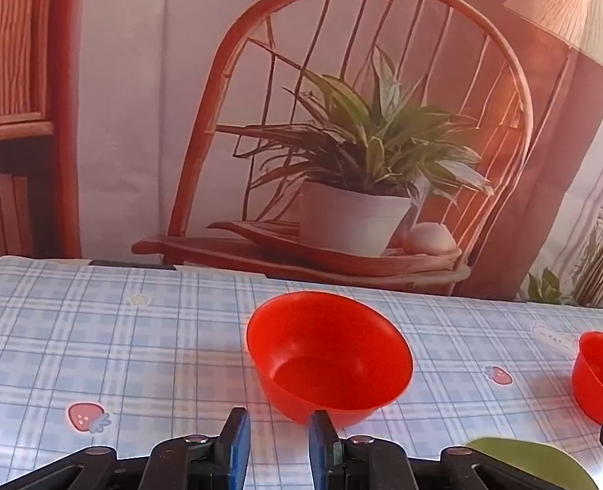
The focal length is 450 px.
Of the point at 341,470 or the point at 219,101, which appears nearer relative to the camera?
the point at 341,470

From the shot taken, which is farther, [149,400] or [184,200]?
[184,200]

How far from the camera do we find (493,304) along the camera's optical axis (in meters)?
0.514

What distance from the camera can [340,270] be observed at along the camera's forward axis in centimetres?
57.3

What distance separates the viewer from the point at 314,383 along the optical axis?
328mm

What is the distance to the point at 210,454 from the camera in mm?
95

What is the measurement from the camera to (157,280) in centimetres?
40.7

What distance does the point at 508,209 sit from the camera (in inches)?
23.33

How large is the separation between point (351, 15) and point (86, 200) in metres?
0.343

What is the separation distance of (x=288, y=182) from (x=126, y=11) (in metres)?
0.257

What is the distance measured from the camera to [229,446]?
0.099 metres

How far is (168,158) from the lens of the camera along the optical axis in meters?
0.462

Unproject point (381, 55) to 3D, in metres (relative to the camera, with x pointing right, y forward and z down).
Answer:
(0.086, 0.441, -0.203)

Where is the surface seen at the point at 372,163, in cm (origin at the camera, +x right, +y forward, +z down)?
(8.2, 50.8, -9.5)

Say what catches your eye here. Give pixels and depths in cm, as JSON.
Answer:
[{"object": "table", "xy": [57, 362], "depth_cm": 29.0}, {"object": "large red bowl", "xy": [330, 365], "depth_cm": 34.5}]

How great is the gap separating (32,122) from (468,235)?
1.854 ft

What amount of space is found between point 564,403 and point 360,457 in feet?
1.274

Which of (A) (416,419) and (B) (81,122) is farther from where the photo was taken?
(B) (81,122)
